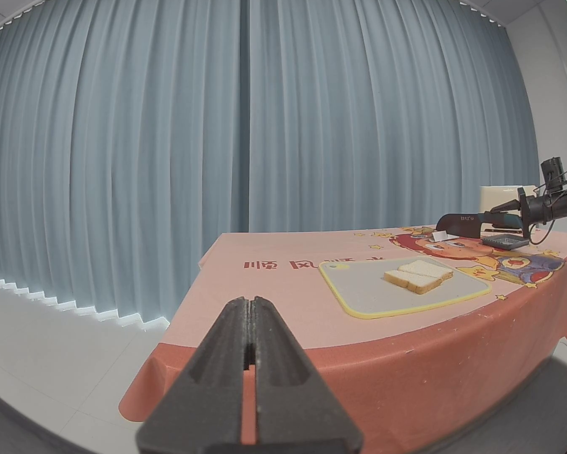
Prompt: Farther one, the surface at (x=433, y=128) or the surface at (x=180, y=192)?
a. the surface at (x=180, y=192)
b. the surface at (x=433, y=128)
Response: b

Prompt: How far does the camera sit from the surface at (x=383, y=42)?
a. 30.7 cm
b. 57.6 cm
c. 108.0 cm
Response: c

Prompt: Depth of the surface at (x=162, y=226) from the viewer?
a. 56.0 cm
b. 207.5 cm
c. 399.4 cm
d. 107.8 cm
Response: d

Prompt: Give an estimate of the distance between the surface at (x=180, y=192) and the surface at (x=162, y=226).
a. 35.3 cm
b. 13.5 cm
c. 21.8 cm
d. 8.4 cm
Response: c

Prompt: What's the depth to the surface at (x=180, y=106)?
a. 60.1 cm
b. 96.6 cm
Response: b

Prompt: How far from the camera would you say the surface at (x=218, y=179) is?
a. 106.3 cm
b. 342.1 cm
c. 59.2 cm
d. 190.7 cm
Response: a

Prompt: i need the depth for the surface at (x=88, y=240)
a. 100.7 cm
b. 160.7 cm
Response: a

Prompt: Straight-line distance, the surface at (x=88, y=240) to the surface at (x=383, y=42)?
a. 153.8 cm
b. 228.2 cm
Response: b

